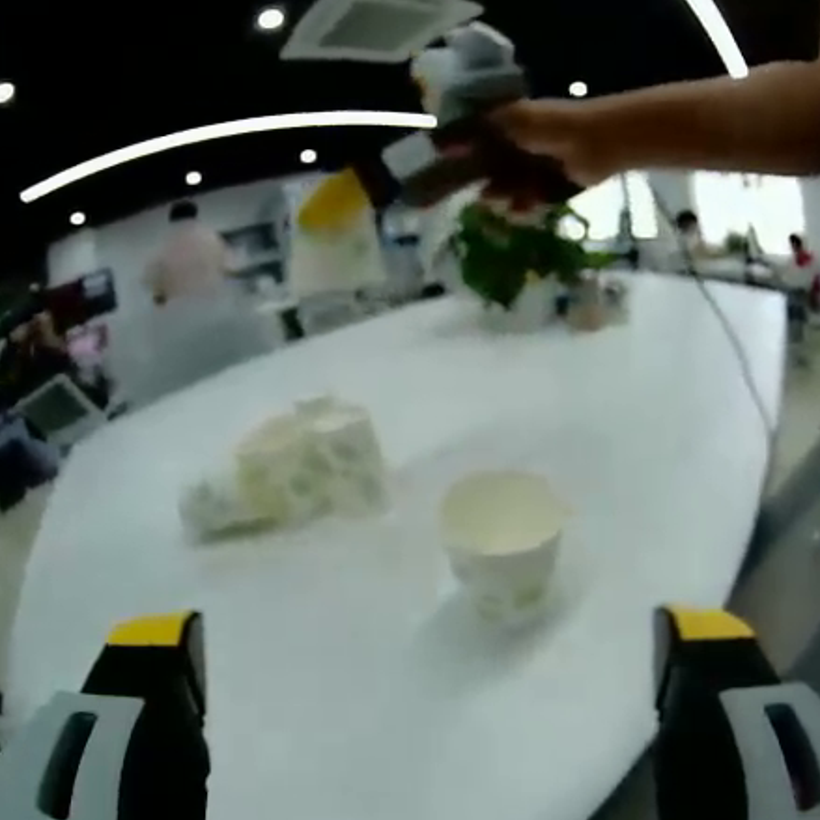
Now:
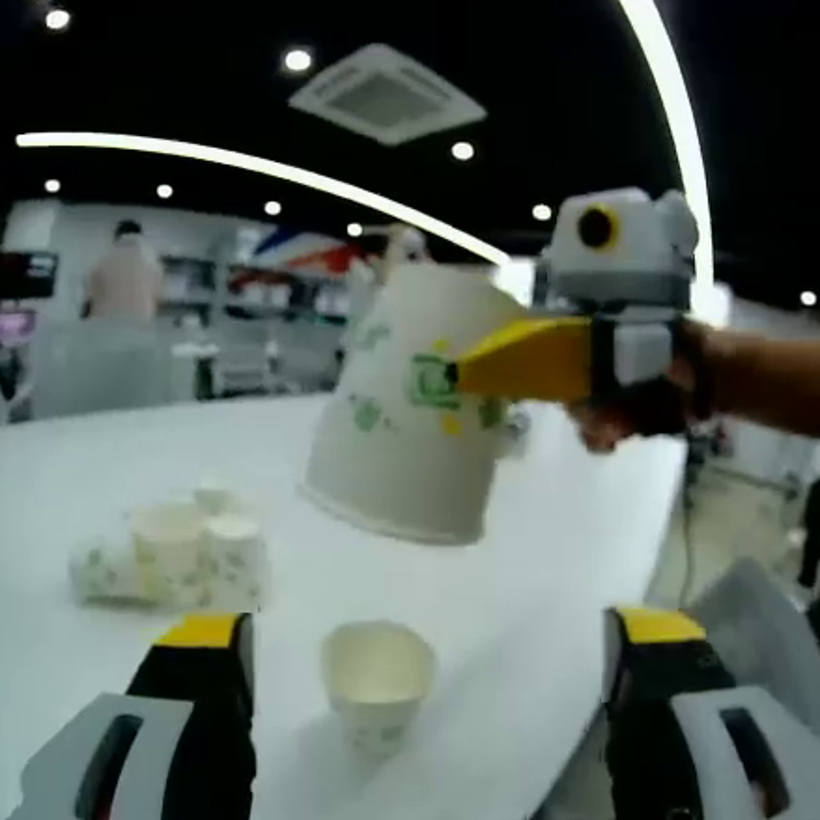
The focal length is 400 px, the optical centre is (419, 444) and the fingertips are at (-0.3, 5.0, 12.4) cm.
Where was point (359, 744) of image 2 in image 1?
[493, 616]
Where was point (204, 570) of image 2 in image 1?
[316, 472]
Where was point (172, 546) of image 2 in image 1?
[278, 453]
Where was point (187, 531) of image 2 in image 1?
[291, 436]
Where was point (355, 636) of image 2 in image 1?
[473, 489]
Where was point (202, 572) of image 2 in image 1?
[314, 474]
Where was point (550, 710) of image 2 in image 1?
[702, 537]
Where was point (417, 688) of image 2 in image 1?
[551, 528]
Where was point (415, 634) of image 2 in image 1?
[538, 476]
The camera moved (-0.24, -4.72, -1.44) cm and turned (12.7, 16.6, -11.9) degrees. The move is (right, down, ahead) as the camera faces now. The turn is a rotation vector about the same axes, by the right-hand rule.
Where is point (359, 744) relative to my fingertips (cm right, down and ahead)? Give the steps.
Match in image 1: (493, 616)
Lens distortion: too large to triangulate
Depth ~ 20.3 cm
Right of the camera ~ -3.9 cm
Down from the camera ~ 19.4 cm
Offset = (right, down, depth) - fingertips = (-3.9, 19.4, 20.3) - (-0.3, 5.0, 12.4) = (-3.6, 14.4, 7.9) cm
Between the fingers? no
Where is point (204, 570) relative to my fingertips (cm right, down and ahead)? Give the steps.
Match in image 1: (316, 472)
Lens distortion: too large to triangulate
Depth ~ 30.2 cm
Right of the camera ~ -18.9 cm
Down from the camera ~ 11.1 cm
Offset = (right, down, depth) - fingertips = (-18.9, 11.1, 30.2) - (-0.3, 5.0, 12.4) = (-18.6, 6.1, 17.8) cm
Between the fingers? no
